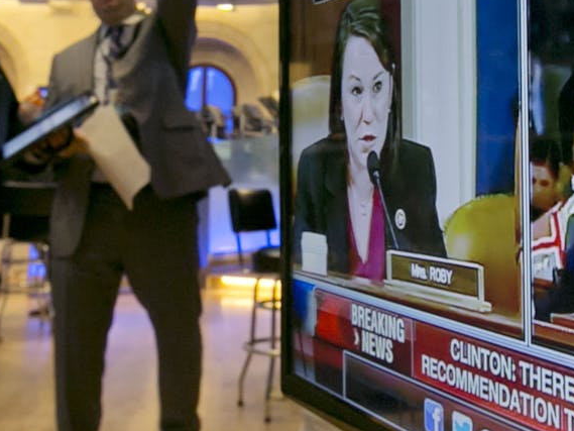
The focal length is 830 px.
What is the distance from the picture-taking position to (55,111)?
1.92m

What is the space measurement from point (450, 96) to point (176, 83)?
1.88m

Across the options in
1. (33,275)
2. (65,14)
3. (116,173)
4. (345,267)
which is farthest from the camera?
(65,14)

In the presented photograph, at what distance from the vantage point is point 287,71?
1.05 metres

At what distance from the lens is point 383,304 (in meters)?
0.86

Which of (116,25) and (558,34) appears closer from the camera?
(558,34)

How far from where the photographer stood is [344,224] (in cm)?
93

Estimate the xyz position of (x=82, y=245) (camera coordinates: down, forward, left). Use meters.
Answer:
(0.08, 2.45, 0.57)

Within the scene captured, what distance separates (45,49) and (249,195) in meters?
7.86

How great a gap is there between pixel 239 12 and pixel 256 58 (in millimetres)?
665

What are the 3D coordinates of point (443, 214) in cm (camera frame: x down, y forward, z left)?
(0, 76, -15)

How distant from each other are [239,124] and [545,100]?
8.29 meters

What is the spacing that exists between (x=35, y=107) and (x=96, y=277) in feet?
1.96

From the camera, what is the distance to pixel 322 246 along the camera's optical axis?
98cm

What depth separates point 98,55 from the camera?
2550 millimetres

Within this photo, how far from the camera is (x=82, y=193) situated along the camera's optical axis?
2.42m

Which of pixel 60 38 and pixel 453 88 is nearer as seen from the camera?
pixel 453 88

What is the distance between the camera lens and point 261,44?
11457 millimetres

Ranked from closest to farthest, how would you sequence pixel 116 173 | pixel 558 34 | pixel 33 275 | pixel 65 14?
pixel 558 34 < pixel 116 173 < pixel 33 275 < pixel 65 14

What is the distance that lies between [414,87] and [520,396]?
301mm

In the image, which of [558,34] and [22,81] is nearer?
[558,34]

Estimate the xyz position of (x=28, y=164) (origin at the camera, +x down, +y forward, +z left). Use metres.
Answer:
(-0.14, 2.18, 0.65)

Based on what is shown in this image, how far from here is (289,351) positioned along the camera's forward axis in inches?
42.1
